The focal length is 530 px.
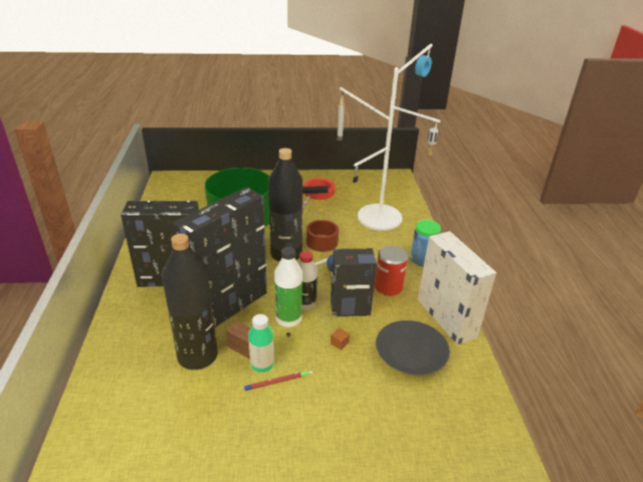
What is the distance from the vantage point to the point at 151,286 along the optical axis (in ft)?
4.353

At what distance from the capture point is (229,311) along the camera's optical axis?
123.4cm

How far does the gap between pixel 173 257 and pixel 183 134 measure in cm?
88.9

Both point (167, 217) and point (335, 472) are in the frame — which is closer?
point (335, 472)

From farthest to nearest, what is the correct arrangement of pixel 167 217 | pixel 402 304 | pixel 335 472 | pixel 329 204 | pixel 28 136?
1. pixel 28 136
2. pixel 329 204
3. pixel 402 304
4. pixel 167 217
5. pixel 335 472

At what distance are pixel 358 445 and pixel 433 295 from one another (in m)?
0.414

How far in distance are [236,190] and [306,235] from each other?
12.80 inches

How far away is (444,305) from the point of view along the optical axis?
47.64 inches

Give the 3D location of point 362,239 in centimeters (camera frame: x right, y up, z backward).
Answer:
(11.8, 0.4, -152.7)

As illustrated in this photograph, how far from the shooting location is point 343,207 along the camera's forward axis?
1.668 meters

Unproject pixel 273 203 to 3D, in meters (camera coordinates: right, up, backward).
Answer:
(-0.121, 0.095, -1.329)

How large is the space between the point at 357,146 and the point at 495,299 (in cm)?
109.0

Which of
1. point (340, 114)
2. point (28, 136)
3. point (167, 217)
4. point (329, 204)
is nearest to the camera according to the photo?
point (167, 217)

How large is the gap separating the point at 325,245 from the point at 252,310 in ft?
0.992

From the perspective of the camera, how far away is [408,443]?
98.8cm

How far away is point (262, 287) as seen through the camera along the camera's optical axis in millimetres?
1297

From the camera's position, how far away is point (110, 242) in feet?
4.629

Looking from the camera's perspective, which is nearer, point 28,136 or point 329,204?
point 329,204

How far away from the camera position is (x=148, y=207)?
122.7 cm

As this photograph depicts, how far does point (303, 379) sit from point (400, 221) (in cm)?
65.8

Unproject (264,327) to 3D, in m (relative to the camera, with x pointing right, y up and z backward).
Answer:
(-0.114, -0.175, -1.057)

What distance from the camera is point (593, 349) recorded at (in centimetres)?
218.9

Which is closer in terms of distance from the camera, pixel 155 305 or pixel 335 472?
pixel 335 472
